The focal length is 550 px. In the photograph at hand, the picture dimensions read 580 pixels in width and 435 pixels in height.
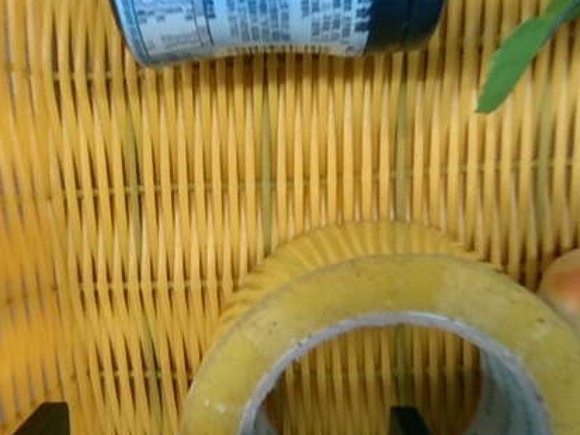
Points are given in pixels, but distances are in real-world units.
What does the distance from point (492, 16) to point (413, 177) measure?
0.175 feet

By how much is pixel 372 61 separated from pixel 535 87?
0.167ft

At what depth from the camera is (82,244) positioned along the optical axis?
0.187 meters

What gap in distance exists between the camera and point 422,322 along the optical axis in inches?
5.24

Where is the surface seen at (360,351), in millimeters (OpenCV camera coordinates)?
(24, 47, 191)

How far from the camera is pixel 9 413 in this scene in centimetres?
17.0

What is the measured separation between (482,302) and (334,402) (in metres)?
0.082

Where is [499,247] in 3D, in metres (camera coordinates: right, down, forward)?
(0.068, 0.010, 0.178)

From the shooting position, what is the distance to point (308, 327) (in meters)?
0.134

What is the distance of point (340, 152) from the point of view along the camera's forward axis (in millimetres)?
180

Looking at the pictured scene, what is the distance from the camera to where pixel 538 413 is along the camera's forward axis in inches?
5.54

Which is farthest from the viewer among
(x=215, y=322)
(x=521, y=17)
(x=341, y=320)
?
(x=215, y=322)

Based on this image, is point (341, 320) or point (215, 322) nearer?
point (341, 320)

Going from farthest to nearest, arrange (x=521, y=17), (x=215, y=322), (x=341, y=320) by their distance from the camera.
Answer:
(x=215, y=322), (x=521, y=17), (x=341, y=320)

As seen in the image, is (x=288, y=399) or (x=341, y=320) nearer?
(x=341, y=320)

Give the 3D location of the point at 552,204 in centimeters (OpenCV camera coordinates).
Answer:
(8.4, -0.4, 17.6)

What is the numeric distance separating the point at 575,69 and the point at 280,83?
0.090 m

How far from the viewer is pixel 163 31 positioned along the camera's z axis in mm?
131

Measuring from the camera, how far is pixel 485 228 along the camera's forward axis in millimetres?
178

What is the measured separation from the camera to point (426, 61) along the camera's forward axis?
0.171 meters

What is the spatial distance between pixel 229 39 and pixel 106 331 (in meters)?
0.114

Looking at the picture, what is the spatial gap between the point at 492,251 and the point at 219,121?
0.323ft

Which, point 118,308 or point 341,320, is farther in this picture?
point 118,308
